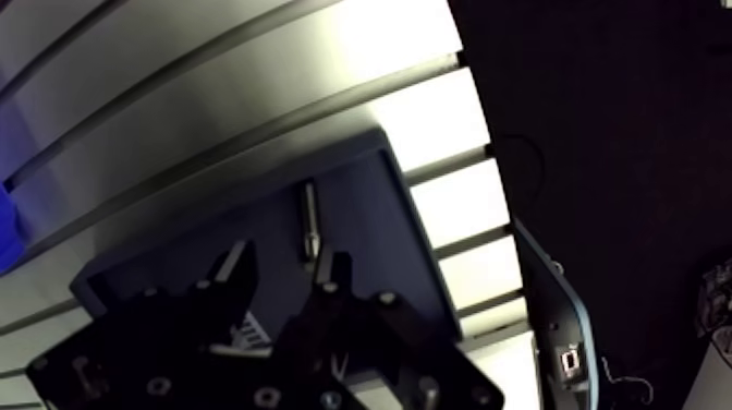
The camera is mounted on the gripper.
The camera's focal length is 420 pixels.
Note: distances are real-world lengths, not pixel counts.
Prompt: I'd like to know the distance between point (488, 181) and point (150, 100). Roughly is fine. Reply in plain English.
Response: About 184 millimetres, straight-line.

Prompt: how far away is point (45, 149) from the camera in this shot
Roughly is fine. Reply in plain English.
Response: It's 204 millimetres away.

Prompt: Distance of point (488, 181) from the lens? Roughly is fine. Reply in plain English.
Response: I'd say 216 millimetres.

